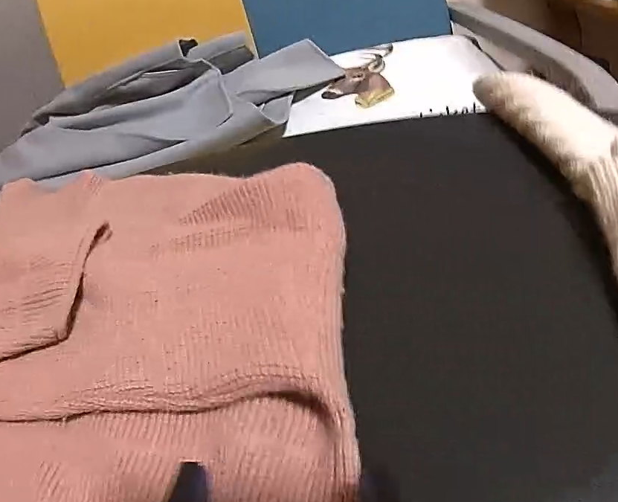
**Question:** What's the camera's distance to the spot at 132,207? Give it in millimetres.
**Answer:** approx. 299 mm

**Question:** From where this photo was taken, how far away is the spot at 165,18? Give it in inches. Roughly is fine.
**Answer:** approx. 29 in

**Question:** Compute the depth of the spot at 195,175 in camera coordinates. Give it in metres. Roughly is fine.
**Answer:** approx. 0.31 m

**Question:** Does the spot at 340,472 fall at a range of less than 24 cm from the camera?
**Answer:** yes

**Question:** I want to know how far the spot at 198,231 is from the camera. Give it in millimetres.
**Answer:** approx. 252 mm

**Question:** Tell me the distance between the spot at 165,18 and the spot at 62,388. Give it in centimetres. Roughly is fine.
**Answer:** approx. 77 cm

